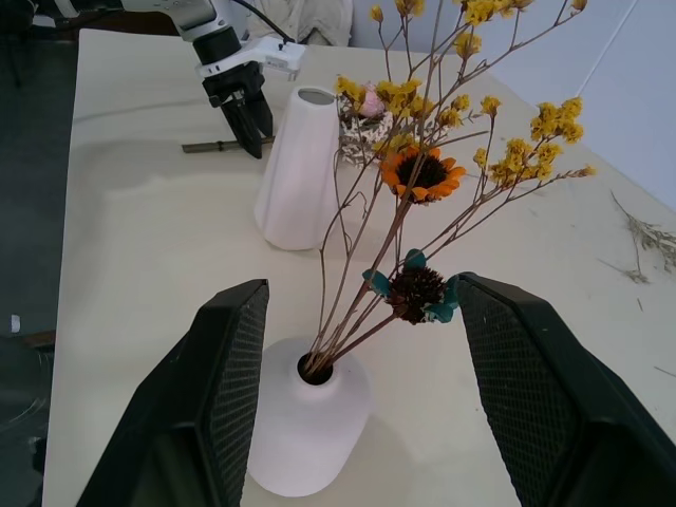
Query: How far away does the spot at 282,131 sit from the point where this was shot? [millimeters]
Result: Roughly 346 millimeters.
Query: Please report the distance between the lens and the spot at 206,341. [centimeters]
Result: Approximately 7.1 centimeters.
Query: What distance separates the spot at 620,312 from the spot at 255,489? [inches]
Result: approx 15.9 inches
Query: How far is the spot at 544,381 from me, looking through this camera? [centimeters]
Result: Roughly 6.5 centimeters.
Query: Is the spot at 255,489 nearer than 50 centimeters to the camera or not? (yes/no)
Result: yes
